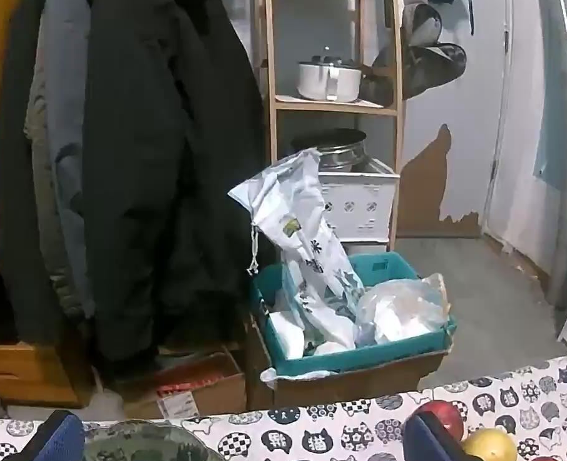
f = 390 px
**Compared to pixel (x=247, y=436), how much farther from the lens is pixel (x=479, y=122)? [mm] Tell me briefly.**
The gap is 1315 mm.

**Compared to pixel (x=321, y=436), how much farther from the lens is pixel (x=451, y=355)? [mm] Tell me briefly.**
The gap is 701 mm.

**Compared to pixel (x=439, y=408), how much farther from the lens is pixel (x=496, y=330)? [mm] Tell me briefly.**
The gap is 836 mm.

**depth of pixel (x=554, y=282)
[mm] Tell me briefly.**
1390 mm from the camera.

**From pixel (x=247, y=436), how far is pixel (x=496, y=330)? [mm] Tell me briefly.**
approx 1191 mm

